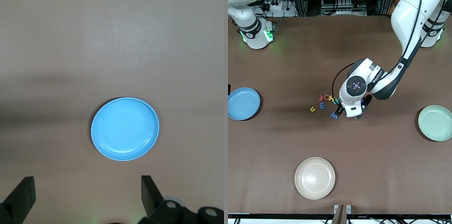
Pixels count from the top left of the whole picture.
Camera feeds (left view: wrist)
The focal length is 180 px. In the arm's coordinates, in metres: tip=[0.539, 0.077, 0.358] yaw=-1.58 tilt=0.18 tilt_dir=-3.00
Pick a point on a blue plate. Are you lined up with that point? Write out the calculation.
Blue plate: at (124, 129)
Where the gripper would land: (91, 97)
Offset right in the picture: about 0.095 m
Offset up in the picture: about -0.098 m
Picture right, in the arm's axes = (cos(yaw), sin(yaw)) = (cos(-1.58), sin(-1.58)) = (-0.009, -1.000)
Picture up, in the arm's axes = (-sin(yaw), cos(yaw)) = (1.000, -0.009)
Move = offset right * picture right + offset up * picture up = 0.095 * (-0.009, -1.000) + (-0.098) * (1.000, -0.009) = (-0.099, -0.094) m
New position = tip + move = (0.539, 0.077) + (-0.099, -0.094) = (0.440, -0.017) m
Distance to move = sqrt((-0.099)^2 + (-0.094)^2) = 0.137 m
Lined up (within 0.02 m)? 0.137 >= 0.02, so no
